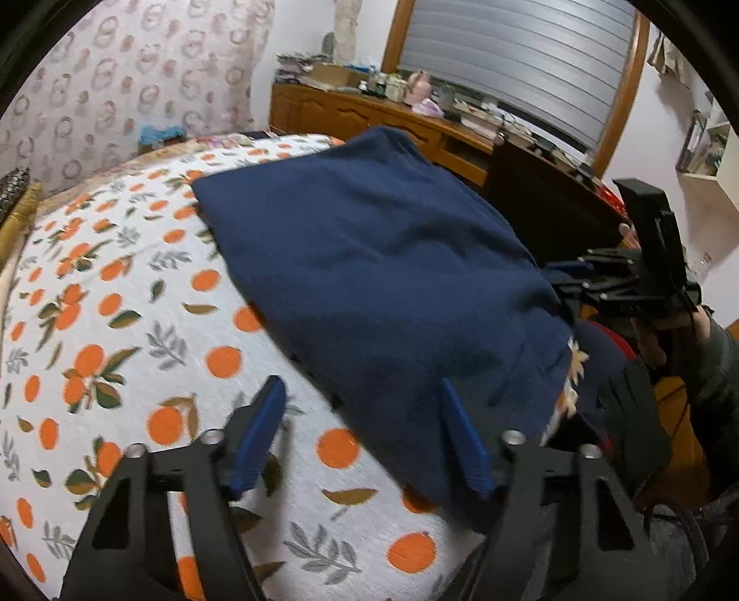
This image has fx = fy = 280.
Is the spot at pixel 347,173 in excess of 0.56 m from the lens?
nope
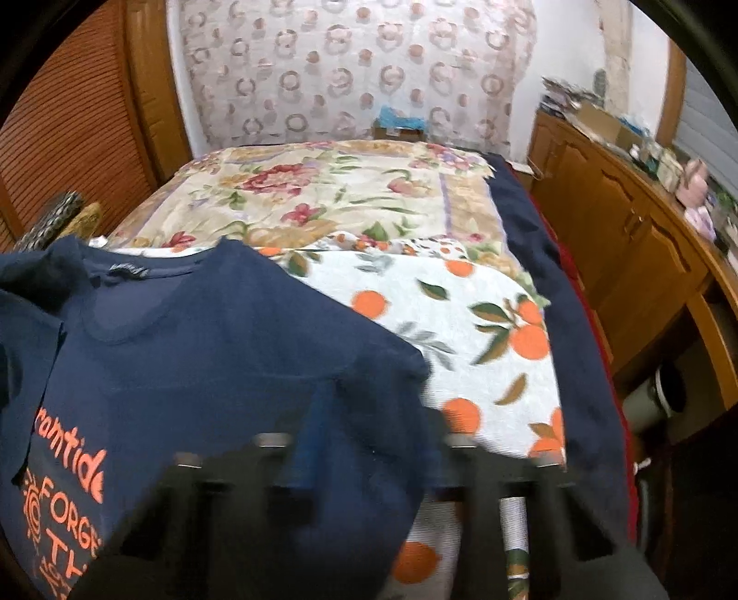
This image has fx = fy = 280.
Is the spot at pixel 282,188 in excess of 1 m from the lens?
nope
